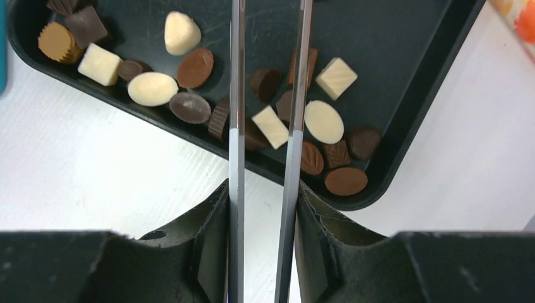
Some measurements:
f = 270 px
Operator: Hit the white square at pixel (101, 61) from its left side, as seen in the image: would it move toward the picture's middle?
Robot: Yes
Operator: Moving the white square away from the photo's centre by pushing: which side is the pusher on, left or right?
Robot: Right
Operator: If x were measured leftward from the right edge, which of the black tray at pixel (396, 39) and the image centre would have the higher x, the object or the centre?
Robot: The centre
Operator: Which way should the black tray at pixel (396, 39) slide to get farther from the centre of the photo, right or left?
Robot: Right
